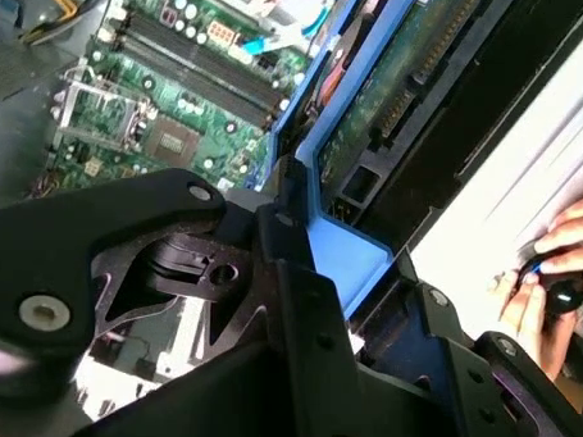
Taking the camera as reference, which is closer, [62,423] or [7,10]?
[62,423]

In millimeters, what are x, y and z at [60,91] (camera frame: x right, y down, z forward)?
(-180, -99, 402)

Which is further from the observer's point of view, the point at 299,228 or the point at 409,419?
the point at 299,228

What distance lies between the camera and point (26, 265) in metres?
0.071

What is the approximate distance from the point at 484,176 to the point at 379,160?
380 mm

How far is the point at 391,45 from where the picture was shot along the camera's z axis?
133 millimetres

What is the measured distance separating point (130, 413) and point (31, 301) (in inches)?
0.78

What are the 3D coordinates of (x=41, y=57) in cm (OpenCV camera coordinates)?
(-19.0, -12.3, 39.2)

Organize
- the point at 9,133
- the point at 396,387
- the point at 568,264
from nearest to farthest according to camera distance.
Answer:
the point at 396,387 < the point at 9,133 < the point at 568,264

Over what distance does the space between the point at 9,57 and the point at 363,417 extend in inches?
15.35

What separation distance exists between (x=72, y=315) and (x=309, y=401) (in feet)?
0.112

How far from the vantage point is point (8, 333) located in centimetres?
6.1

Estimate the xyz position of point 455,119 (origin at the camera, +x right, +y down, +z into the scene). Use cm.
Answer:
(3.9, -2.4, 12.2)

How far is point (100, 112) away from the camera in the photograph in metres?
0.435

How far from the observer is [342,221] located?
0.457 ft

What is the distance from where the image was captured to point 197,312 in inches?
19.13

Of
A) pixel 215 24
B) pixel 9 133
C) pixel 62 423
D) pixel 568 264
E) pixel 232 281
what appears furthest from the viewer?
pixel 568 264

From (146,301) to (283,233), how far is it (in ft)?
0.106

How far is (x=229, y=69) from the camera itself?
411mm

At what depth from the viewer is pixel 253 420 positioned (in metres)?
0.070

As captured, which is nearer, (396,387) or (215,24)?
(396,387)

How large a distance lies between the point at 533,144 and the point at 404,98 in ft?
1.272

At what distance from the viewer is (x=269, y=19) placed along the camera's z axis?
16.02 inches
